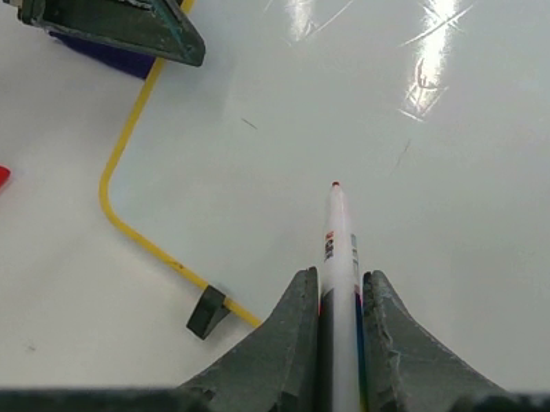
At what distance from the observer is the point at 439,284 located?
1.071ft

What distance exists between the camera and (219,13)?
35.3 cm

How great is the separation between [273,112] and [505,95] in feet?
0.43

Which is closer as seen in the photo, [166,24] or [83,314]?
[166,24]

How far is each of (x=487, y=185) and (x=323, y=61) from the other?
4.46 inches

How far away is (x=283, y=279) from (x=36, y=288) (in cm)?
15.8

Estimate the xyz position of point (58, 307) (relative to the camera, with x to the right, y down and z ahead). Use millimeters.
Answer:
(-133, 64, 390)

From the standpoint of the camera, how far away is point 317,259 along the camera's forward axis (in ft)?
1.16

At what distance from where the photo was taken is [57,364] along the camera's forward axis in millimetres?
370

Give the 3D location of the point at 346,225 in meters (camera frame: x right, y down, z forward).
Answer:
(0.022, 0.006, 0.179)

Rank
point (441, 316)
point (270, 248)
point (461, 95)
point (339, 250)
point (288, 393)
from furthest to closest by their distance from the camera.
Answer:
1. point (270, 248)
2. point (441, 316)
3. point (461, 95)
4. point (339, 250)
5. point (288, 393)

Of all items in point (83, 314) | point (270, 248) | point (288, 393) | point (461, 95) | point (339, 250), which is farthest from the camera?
point (83, 314)

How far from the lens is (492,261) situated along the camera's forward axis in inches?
12.29

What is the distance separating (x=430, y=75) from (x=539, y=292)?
131 mm

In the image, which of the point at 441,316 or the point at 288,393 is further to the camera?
the point at 441,316

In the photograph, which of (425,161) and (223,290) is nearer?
(425,161)

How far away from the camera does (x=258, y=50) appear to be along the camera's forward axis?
34.7cm

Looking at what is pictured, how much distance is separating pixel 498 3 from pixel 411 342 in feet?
0.82

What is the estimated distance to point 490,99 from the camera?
30.0cm

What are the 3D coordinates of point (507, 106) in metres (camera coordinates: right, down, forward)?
(0.121, -0.052, 0.297)

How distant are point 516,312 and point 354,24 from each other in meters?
0.18

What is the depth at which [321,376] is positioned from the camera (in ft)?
0.35

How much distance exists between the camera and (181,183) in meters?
0.38
